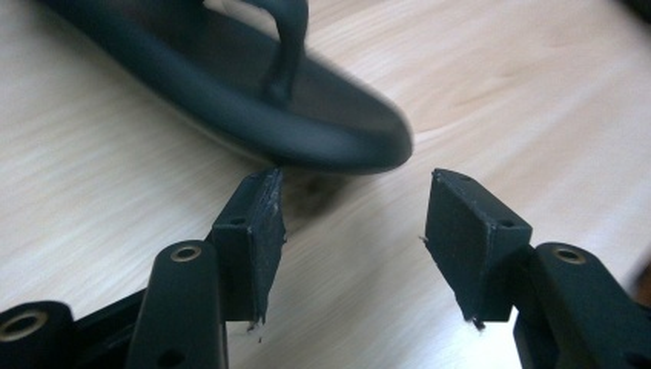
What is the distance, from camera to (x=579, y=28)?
0.27m

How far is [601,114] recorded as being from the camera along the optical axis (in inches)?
8.57

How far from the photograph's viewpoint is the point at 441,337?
0.14 m

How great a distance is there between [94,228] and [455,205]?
0.523 ft

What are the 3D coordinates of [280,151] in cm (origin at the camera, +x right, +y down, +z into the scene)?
(-1.4, -1.0, 10.4)

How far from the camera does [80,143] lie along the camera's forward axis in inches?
7.08

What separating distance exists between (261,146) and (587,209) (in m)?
0.18

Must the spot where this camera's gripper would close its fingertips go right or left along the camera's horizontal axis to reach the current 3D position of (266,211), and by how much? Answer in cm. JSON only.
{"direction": "left", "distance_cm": 2.4}

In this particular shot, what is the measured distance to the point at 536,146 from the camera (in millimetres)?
200

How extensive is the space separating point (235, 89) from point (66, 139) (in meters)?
0.14

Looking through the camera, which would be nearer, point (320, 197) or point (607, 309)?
point (607, 309)

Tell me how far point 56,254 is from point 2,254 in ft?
0.07

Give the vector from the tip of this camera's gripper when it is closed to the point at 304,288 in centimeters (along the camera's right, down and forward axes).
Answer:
(-1.9, 3.8, 3.5)

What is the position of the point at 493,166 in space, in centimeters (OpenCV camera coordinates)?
(9.6, -1.0, 19.1)

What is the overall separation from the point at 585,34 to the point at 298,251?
287 millimetres

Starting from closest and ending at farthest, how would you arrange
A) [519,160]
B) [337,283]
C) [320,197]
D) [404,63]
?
[337,283] → [320,197] → [519,160] → [404,63]

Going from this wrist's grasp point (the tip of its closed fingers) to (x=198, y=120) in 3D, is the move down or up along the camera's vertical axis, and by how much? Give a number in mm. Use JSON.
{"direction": "up", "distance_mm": 27}

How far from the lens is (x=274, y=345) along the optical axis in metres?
0.14

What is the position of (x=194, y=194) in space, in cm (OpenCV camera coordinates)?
(-6.6, 0.5, 16.8)

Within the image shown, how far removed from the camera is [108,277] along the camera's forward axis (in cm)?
14.5

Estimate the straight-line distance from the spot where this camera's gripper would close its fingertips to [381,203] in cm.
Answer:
6.2

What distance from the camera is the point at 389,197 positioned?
0.17m

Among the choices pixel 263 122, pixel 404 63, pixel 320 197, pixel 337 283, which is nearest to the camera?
pixel 263 122

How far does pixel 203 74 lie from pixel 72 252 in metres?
0.11

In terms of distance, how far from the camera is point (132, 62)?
10.5 centimetres

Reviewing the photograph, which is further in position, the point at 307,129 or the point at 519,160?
the point at 519,160
